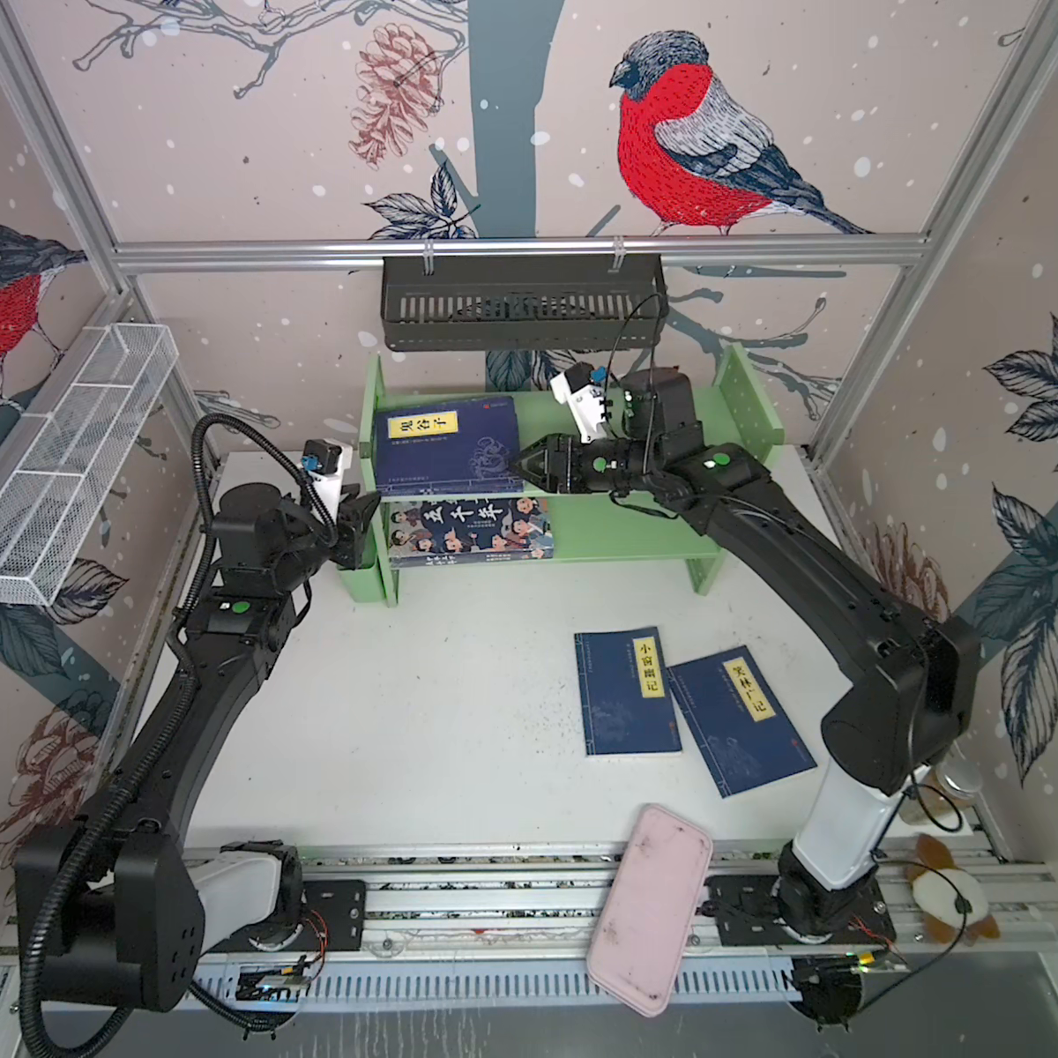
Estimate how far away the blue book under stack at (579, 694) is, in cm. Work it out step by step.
Real size ≈ 17.9 cm
Edge pixels: (572, 633), (586, 756)
Size in the image = √((586 − 572)² + (756 − 633)²) = 124 px
Focal length ≈ 640 px
Depth = focal length × real size / size in the image = 640 × 17.9 / 124 = 92.4 cm
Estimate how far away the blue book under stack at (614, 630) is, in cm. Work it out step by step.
Real size ≈ 12.6 cm
Edge pixels: (572, 633), (657, 626)
Size in the image = √((657 − 572)² + (633 − 626)²) = 85 px
Depth = focal length × real size / size in the image = 640 × 12.6 / 85 = 94.9 cm
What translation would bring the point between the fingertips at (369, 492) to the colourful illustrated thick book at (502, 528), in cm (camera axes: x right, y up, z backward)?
16.8, -4.9, -13.3
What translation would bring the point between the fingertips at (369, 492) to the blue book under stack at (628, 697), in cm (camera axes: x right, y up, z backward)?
34.7, -28.9, -11.8
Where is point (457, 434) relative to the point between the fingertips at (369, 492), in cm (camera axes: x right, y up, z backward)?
10.7, 7.7, -3.8
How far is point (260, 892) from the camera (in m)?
0.614
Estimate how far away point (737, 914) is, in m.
0.737
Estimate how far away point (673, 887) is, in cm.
75.0
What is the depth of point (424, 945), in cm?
72.5
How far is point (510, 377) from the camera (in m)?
1.149
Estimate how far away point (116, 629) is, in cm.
98.6
